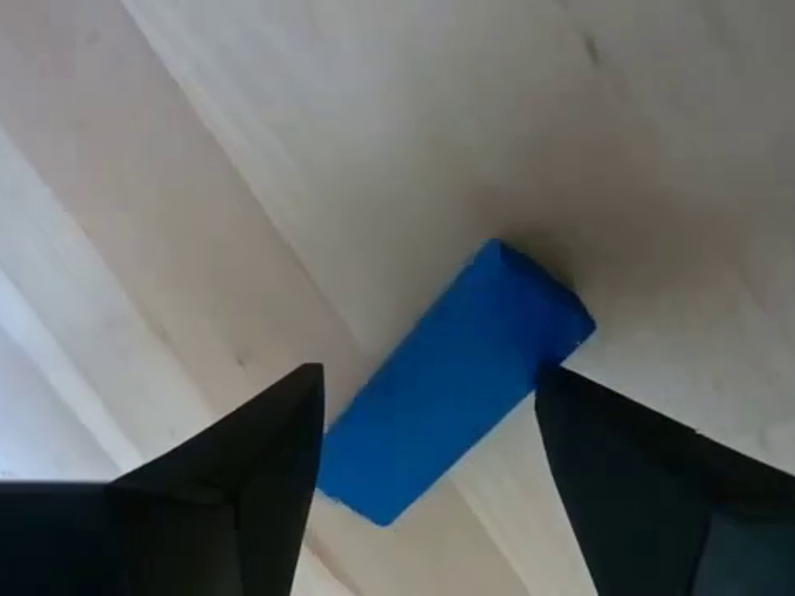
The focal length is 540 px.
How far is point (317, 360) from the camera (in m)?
0.133
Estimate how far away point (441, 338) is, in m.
0.112
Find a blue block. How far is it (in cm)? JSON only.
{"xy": [505, 323], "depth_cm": 10.8}
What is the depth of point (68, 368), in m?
0.155
